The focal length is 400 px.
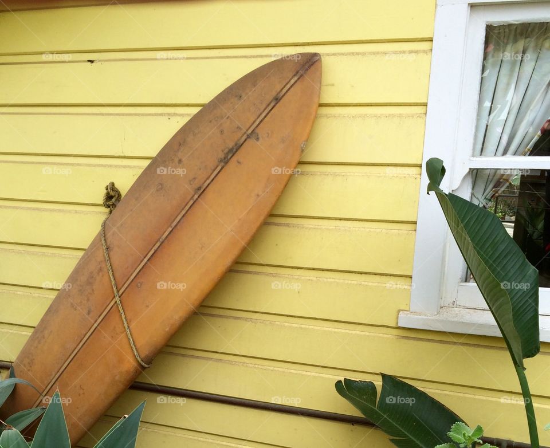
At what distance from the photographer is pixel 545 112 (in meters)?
1.54

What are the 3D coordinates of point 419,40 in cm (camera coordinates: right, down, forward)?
(58, -74, 159)

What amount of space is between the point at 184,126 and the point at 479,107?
1265 mm

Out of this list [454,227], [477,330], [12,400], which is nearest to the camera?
[454,227]

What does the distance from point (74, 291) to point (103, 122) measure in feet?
2.75

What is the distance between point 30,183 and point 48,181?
122 millimetres

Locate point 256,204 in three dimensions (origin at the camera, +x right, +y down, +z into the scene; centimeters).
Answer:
(-8, -8, 168)

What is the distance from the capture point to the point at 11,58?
6.93ft

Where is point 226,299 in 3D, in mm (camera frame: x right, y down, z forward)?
(-230, 360, 1875)

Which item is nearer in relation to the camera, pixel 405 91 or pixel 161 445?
pixel 405 91

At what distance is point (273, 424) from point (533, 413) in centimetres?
108

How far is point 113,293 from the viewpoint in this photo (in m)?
1.77

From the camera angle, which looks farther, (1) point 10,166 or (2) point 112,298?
(1) point 10,166

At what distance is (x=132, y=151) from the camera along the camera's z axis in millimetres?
1944

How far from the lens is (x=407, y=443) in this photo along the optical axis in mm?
1453

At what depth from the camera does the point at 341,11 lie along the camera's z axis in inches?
65.0

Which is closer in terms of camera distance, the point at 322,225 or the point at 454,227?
the point at 454,227

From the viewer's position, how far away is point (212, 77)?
5.98 ft

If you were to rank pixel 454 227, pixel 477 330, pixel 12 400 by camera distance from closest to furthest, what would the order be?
pixel 454 227, pixel 477 330, pixel 12 400

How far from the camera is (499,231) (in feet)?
4.03

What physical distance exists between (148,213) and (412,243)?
1165mm

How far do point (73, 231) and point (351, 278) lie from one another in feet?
4.71

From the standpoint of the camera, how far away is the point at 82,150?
2.02 meters
